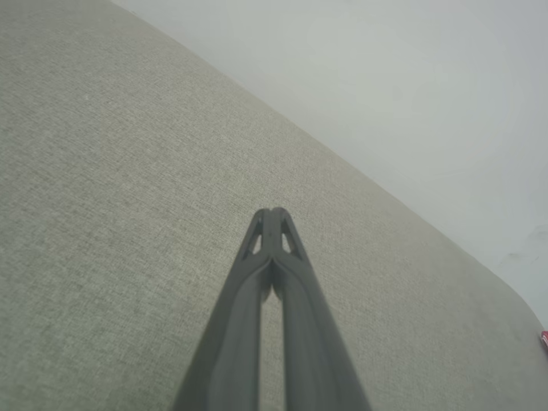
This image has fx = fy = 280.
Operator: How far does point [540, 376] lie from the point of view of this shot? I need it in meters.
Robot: Estimated at 0.372 m.
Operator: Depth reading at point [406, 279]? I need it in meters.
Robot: That's 0.326 m.
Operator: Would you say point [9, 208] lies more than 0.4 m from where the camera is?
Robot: No.
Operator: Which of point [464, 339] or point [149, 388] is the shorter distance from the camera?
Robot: Looks like point [149, 388].
